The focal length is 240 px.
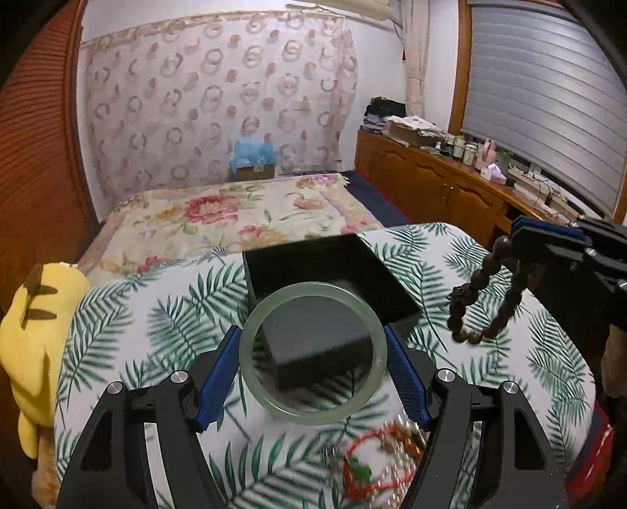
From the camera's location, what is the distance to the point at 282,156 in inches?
75.58

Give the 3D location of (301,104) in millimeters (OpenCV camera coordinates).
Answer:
(-99, -1348, 1681)

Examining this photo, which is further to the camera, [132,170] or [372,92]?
[372,92]

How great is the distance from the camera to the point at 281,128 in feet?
5.819

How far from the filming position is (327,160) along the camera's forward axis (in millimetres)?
2041

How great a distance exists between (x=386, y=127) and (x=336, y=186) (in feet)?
3.096

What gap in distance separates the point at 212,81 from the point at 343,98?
111.6cm

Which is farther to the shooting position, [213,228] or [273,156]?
[273,156]

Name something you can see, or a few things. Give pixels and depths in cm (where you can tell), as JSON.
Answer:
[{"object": "yellow plush toy", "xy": [35, 333]}, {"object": "open black box", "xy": [333, 251], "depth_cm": 26.7}, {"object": "floral bed", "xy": [235, 212], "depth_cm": 101.0}, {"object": "pale green jade bangle", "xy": [255, 376]}, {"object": "red string bracelet", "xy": [365, 458]}, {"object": "wooden cabinet", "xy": [431, 180], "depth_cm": 139.7}]

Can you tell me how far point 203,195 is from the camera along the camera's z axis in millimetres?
1118

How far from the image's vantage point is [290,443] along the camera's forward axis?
14.7 centimetres

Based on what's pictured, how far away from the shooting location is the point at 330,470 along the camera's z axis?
13.0cm

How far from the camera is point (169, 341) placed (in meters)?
0.203

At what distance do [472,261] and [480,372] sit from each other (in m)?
0.218

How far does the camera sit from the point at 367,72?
1619 millimetres

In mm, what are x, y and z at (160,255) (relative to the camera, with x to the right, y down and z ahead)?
(-536, -38, 726)

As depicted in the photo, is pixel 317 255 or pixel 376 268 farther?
pixel 317 255

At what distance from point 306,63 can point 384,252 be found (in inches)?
77.95
